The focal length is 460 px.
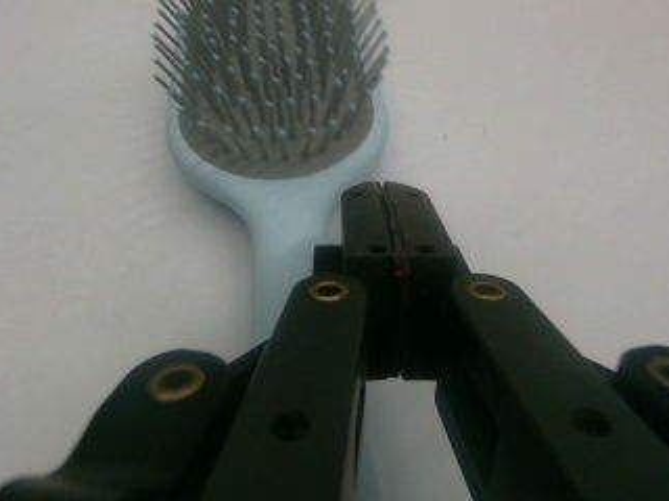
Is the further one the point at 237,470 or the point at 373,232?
the point at 373,232

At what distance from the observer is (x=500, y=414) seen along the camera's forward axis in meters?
0.062

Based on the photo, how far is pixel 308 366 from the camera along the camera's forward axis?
64 mm

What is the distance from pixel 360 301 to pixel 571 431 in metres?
0.038

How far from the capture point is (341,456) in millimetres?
50

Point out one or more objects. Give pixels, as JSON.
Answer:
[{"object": "hairbrush", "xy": [274, 115]}]

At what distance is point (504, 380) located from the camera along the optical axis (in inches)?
2.38

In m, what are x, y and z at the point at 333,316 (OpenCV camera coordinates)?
(0.000, 0.011, 0.075)

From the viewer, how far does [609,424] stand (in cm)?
5.2

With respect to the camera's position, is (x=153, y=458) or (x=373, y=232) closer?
(x=153, y=458)

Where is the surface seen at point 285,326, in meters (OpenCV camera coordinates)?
(-0.008, 0.012, 0.072)

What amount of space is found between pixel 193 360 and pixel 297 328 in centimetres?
1.6

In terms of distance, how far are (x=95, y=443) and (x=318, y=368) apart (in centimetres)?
2.8

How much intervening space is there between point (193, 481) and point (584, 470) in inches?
1.70

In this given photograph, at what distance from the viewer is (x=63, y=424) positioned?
15.6cm

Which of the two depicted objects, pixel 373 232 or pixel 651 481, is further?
pixel 373 232

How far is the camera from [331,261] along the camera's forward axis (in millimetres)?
103

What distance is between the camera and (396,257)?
0.092m
